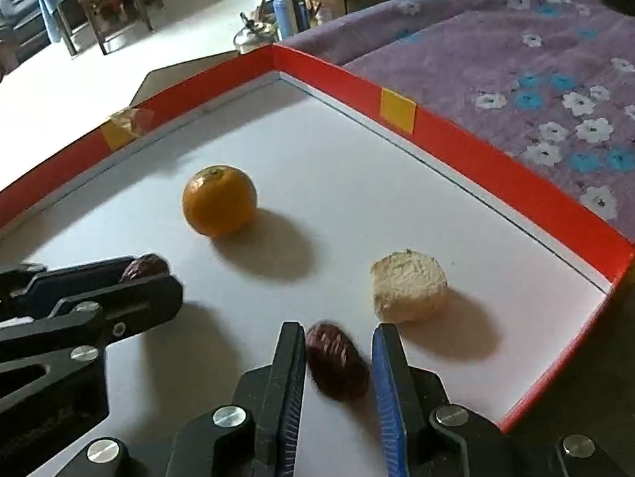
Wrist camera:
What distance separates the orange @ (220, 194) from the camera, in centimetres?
Roughly 16.8 cm.
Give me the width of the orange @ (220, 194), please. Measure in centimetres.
Roughly 3.3 cm.
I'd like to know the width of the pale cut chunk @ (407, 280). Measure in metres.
Roughly 0.026 m.
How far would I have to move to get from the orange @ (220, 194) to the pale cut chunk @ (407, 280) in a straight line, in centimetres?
Roughly 8.4 cm.
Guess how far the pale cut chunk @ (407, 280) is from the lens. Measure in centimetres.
Roughly 14.1 cm.
